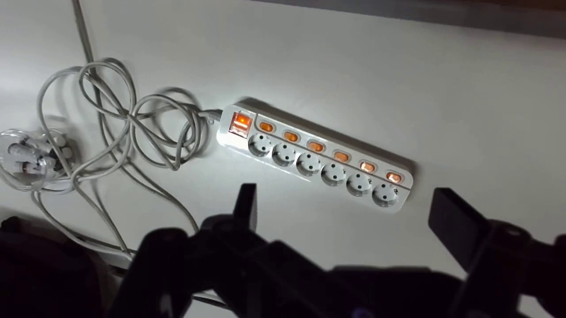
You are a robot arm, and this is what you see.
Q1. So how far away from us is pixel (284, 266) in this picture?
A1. Somewhere near 8.8cm.

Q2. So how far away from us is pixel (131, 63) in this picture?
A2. Somewhere near 56.9cm.

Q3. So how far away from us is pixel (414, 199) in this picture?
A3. Somewhere near 52.9cm.

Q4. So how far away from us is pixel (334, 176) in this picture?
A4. Somewhere near 51.6cm.

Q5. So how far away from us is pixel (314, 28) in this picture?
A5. Somewhere near 49.3cm.

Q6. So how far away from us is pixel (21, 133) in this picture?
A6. Somewhere near 62.2cm.

